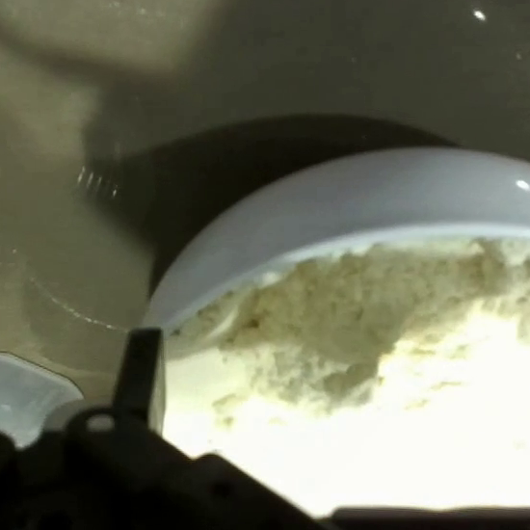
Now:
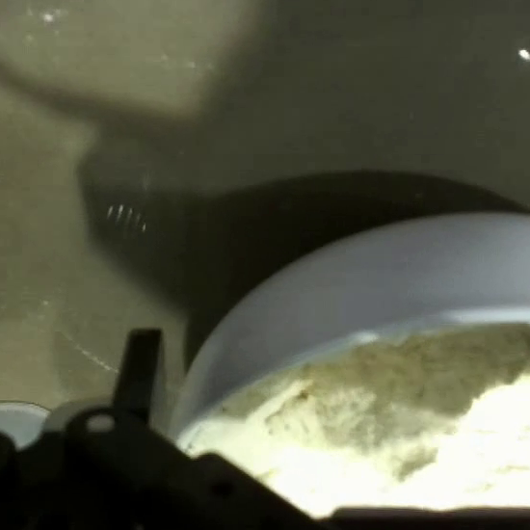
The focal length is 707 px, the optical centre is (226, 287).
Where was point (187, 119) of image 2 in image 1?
[142, 65]
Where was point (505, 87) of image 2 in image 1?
[439, 31]
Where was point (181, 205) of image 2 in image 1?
[141, 151]
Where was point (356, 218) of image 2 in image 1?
[306, 161]
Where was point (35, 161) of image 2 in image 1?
out of view
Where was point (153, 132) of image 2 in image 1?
[111, 79]
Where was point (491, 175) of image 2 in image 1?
[431, 118]
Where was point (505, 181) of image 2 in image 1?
[444, 123]
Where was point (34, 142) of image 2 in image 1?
out of view
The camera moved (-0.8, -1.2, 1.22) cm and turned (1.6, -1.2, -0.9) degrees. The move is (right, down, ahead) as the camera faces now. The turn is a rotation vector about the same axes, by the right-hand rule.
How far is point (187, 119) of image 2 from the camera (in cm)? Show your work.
Same point in image 1: (142, 65)
Lens distortion: small
With the camera's turn undone = (142, 65) rotated by (-1.6, 1.2, 0.9) degrees = (161, 86)
Shift in y = 86 - 119 = -33 px
Pixels from centre = 86 - 287 = -201 px
Depth = (focal length * move down - pixels from centre * move ahead) / shift = (707 * (-1.2) - (-201) * 1.22) / (-33) = (-848.4 - (-245.22)) / (-33) = -603.18 / (-33) = 18.3 cm
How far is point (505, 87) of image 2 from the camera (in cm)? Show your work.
Same point in image 1: (439, 31)
Lens distortion: small
With the camera's turn undone = (439, 31) rotated by (-1.6, 1.2, 0.9) degrees = (457, 55)
Shift in x = 457 - 505 = -48 px
Pixels from centre = 457 - 226 = 231 px
Depth = (focal length * move right - pixels from centre * move ahead) / shift = (707 * (-0.8) - 231 * 1.22) / (-48) = (-565.6 - 281.82) / (-48) = -847.42 / (-48) = 17.7 cm
